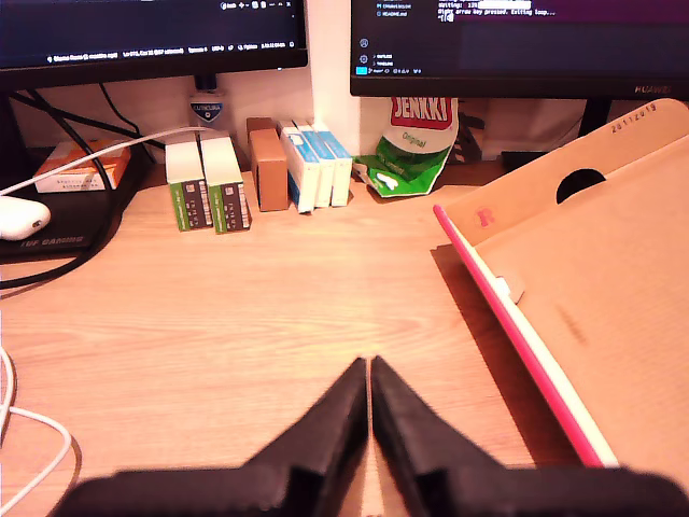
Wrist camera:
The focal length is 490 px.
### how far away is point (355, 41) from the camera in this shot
That's 442 millimeters.

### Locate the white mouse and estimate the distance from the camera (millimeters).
(20, 219), 402 millimeters

